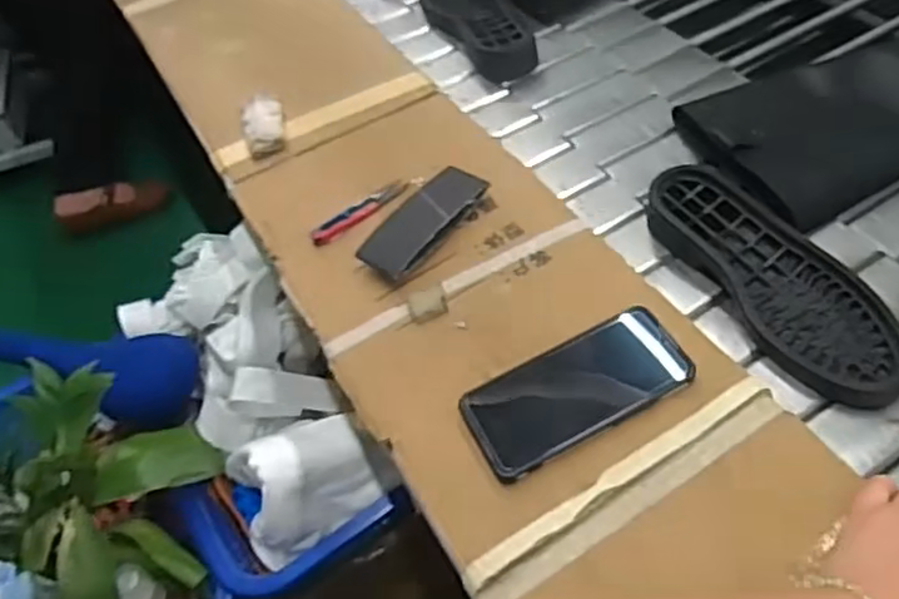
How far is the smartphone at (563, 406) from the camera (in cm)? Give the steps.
Edge pixels: (477, 445), (671, 336)
Real size parallel to the image plane ~ 16.4 cm
Apparent size = sqrt((671 - 477)**2 + (445 - 336)**2) = 223 px
Focal length ~ 800 px
Distance = focal length * real size / apparent size = 800 * 16.4 / 223 = 58.8 cm
